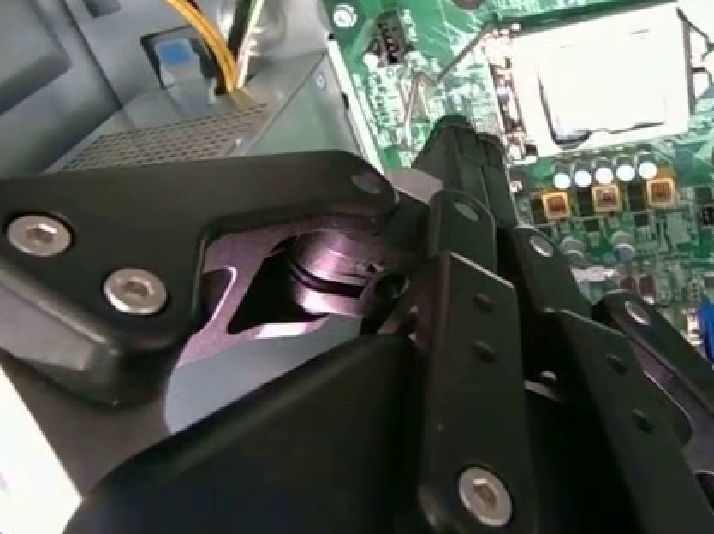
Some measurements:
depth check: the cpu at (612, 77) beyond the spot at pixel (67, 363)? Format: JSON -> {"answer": true}
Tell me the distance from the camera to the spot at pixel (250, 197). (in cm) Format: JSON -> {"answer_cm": 9.8}
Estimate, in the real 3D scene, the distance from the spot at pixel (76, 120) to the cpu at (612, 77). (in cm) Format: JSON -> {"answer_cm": 20.5}
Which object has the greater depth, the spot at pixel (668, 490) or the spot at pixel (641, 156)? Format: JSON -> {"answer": "spot at pixel (641, 156)"}
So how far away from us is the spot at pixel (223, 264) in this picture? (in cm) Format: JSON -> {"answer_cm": 9.6}
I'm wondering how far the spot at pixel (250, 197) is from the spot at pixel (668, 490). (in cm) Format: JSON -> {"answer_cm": 6.5}
